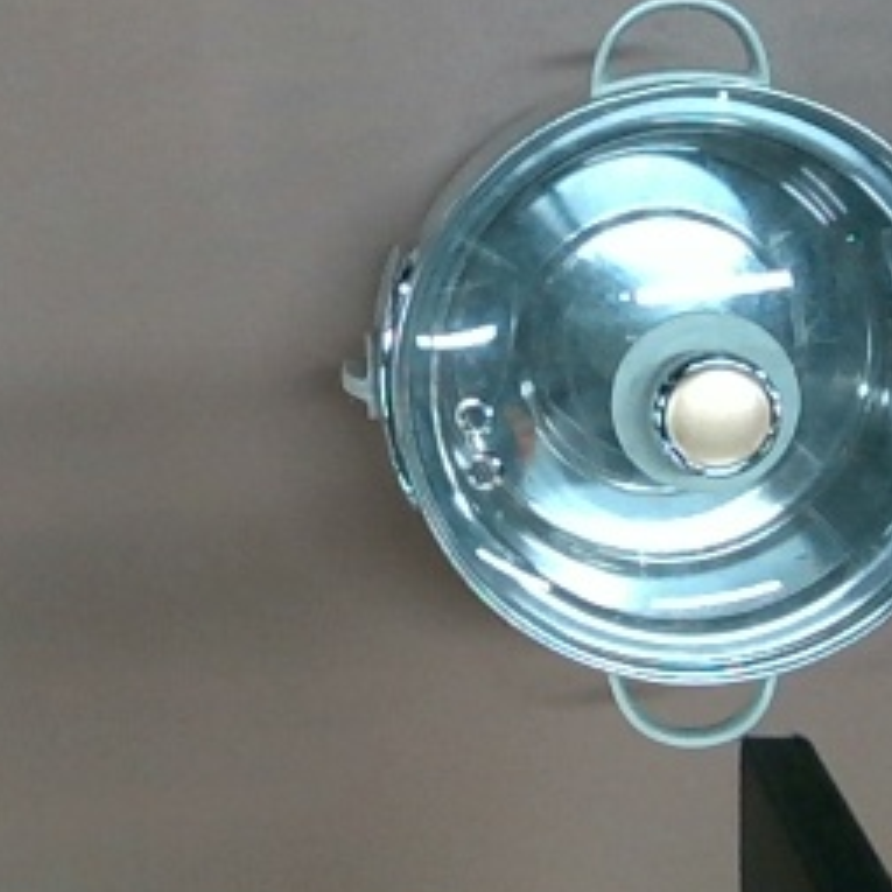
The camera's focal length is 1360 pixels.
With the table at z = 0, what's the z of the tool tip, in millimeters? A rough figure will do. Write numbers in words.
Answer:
Five hundred five millimetres.
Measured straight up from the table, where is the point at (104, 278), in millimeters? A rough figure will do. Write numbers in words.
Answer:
Zero millimetres.
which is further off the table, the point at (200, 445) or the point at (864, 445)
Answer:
The point at (864, 445).
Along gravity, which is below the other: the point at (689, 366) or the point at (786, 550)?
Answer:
The point at (786, 550).
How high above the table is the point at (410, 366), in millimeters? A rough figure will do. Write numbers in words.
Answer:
One hundred thirteen millimetres.
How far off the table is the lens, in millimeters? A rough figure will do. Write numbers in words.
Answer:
Six hundred sixty-three millimetres.
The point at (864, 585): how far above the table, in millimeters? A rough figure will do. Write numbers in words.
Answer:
One hundred fifteen millimetres.
